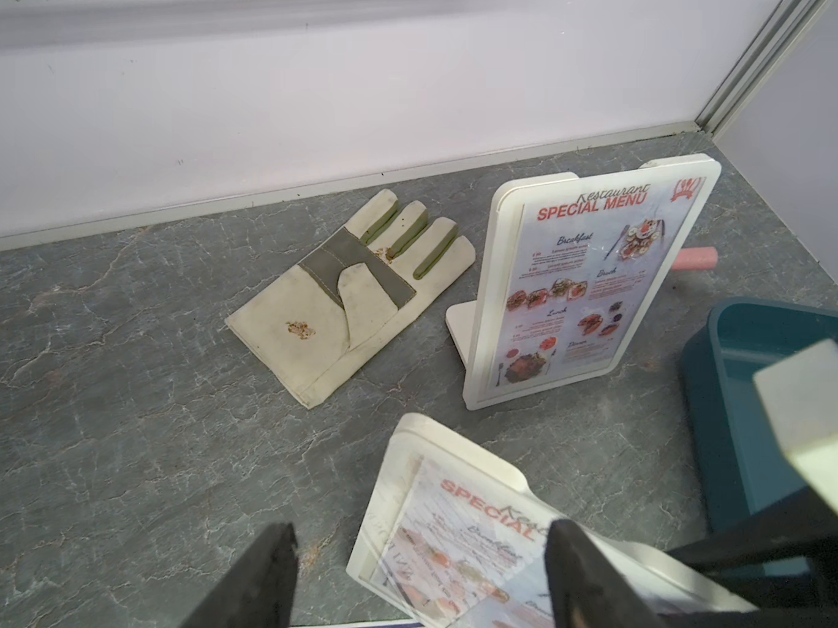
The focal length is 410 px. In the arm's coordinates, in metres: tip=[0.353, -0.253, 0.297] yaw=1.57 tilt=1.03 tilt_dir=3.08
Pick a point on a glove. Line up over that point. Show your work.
Glove: at (340, 304)
Going straight down, the gripper lands at: (377, 575)
Offset right in the image ≈ -0.048 m
Offset up in the image ≈ 0.233 m
Image right, in the arm's axes = (cos(yaw), sin(yaw)) = (cos(1.57), sin(1.57)) = (0.001, 1.000)
Image up, in the arm's axes = (-sin(yaw), cos(yaw)) = (-1.000, 0.001)
Move = offset right · image right + offset up · image up = -0.048 · (0.001, 1.000) + 0.233 · (-1.000, 0.001) = (-0.233, -0.048) m
Target = tip + move = (0.353, -0.253) + (-0.233, -0.048) = (0.120, -0.301) m
Length of the move = √((-0.233)² + (-0.048)²) = 0.238 m
Already lined up (within 0.02 m)? 0.238 ≥ 0.02, so no
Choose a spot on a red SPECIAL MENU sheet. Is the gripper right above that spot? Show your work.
Red SPECIAL MENU sheet: at (593, 243)
Going straight down, the gripper lands at: (377, 575)
Offset right in the image ≈ 0.142 m
Offset up in the image ≈ 0.190 m
Image right, in the arm's axes = (cos(yaw), sin(yaw)) = (cos(1.57), sin(1.57)) = (0.001, 1.000)
Image up, in the arm's axes = (-sin(yaw), cos(yaw)) = (-1.000, 0.001)
Move = offset right · image right + offset up · image up = 0.142 · (0.001, 1.000) + 0.190 · (-1.000, 0.001) = (-0.190, 0.142) m
Target = tip + move = (0.353, -0.253) + (-0.190, 0.142) = (0.163, -0.111) m
Length of the move = √((-0.190)² + 0.142²) = 0.237 m
Lined up (within 0.02 m)? 0.237 ≥ 0.02, so no
